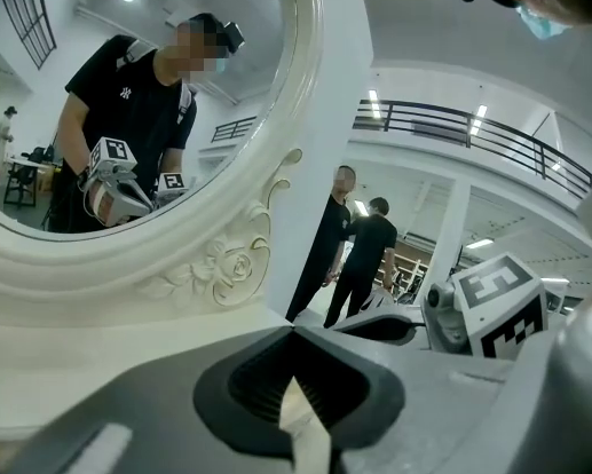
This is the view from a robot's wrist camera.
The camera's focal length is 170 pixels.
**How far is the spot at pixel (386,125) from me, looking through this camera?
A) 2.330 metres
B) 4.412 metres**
A

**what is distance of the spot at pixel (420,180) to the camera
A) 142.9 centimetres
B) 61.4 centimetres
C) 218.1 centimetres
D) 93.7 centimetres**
C

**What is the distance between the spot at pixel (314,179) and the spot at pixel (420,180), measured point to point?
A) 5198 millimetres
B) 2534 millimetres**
B

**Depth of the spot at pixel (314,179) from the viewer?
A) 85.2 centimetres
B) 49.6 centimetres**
B

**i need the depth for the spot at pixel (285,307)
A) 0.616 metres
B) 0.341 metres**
A

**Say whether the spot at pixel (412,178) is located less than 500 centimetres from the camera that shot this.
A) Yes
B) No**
A

